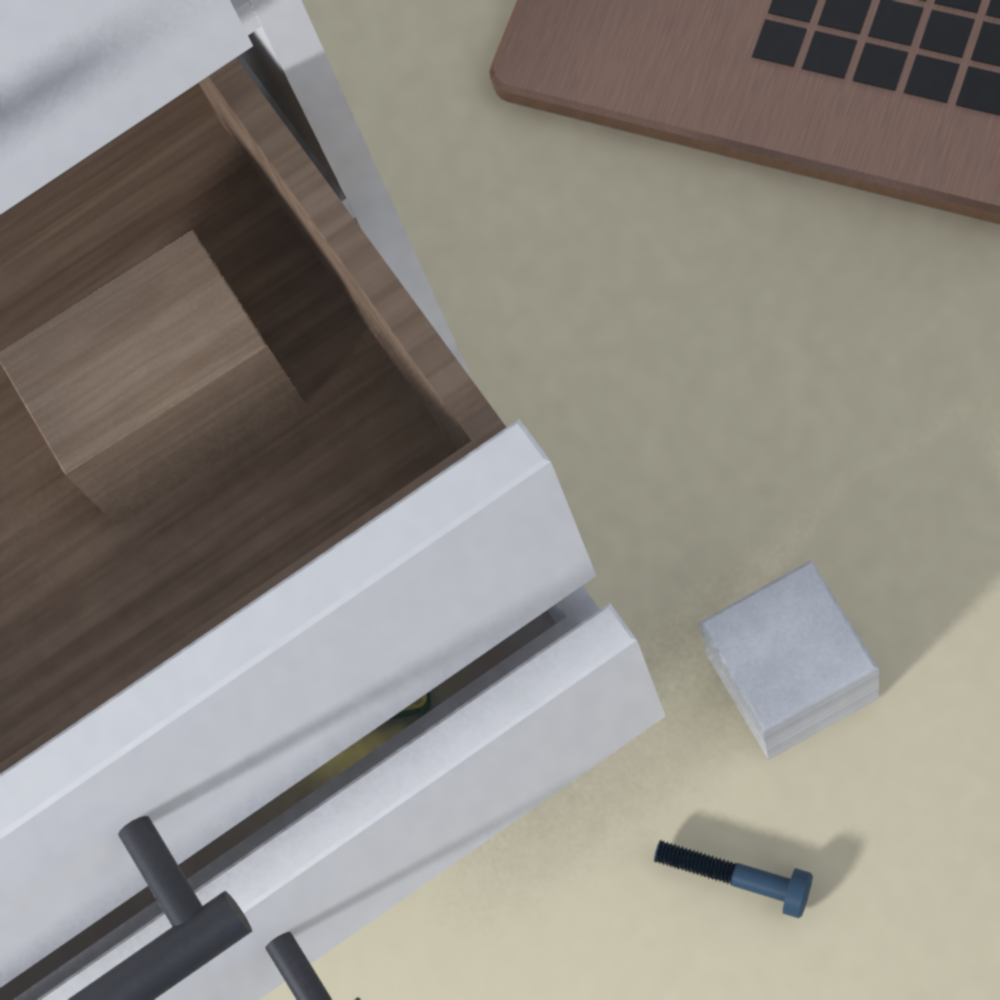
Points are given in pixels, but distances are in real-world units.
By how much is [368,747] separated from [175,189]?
0.168 m

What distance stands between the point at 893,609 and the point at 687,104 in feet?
0.662

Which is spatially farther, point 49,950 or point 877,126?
point 877,126

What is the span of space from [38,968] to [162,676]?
0.205 meters

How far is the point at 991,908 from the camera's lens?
692mm

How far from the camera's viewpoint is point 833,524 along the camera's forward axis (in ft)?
2.435

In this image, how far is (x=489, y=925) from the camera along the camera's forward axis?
71.6 centimetres

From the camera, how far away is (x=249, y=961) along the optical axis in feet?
1.873

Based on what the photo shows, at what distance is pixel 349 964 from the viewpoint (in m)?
0.719

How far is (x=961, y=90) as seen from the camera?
774mm

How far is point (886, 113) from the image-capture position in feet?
2.547

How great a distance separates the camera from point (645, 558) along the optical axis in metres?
0.749

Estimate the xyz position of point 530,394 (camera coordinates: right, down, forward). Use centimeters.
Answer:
(1.1, -3.8, 77.6)

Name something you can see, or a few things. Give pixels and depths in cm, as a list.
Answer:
- cube (790, 659): 68.6 cm
- block (149, 379): 52.2 cm

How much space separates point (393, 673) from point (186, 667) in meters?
0.066

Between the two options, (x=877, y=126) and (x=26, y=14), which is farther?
(x=877, y=126)

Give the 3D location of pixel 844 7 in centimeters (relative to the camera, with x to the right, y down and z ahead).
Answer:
(12.6, -18.0, 79.2)

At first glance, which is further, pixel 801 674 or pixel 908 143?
pixel 908 143
